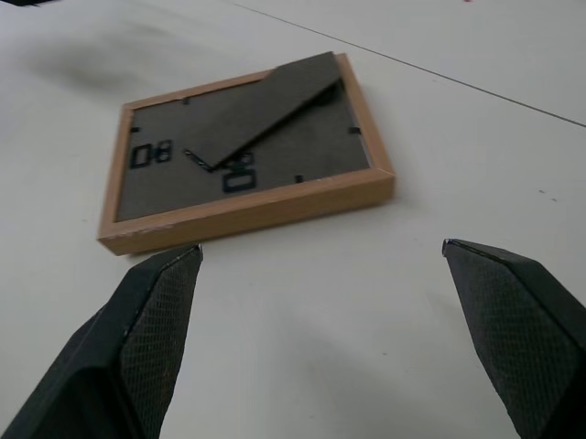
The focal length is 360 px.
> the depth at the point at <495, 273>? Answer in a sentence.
The distance between the camera and the point at <495, 273> comes out to 7.8 cm.
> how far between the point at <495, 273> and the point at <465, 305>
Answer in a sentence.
The estimated distance from the point at <465, 305> to the point at <495, 273> is 1.9 cm.
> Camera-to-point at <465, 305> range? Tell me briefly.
The point at <465, 305> is at a depth of 9.3 cm.
